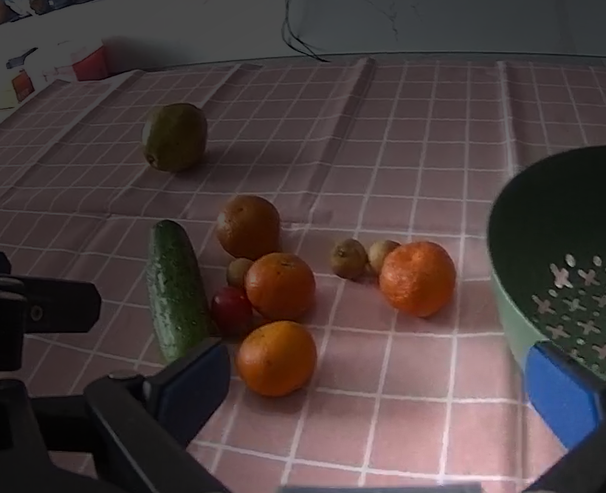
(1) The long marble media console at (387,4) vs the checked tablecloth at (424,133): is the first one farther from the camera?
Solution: Yes
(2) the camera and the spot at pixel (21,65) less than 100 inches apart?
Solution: Yes
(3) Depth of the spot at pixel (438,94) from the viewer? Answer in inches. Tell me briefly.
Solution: Depth: 22.3 inches.
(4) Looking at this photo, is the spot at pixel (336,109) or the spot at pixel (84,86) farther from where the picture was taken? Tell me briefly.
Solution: The spot at pixel (84,86), I'd say.
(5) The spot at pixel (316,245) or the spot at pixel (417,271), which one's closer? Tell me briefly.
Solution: The spot at pixel (417,271), by the look of it.
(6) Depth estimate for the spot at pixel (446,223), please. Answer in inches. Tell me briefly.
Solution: I'd estimate 15.5 inches.
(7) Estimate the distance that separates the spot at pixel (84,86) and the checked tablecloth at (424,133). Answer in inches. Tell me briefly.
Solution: It comes to 21.5 inches.
